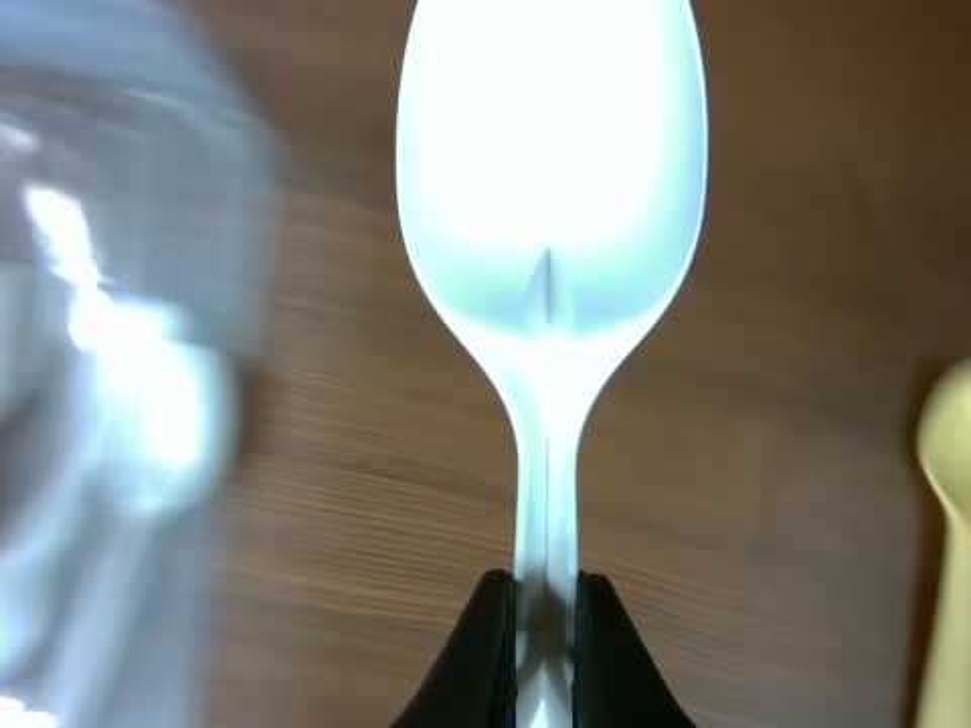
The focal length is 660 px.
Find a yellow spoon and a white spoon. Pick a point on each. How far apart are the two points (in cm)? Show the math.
Yellow spoon: pixel (965, 413), depth: about 24.6 cm
White spoon: pixel (170, 385), depth: about 24.6 cm
Difference in the image plane: about 30.0 cm
Depth difference = 24.6 - 24.6 = 0.0 cm
Total distance = sqrt(difference in the image plane^2 + depth difference^2) = sqrt(30.0^2 + 0.0^2) = 30.0 cm
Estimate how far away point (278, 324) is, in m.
0.249
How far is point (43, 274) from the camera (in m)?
0.244
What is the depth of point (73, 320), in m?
0.244
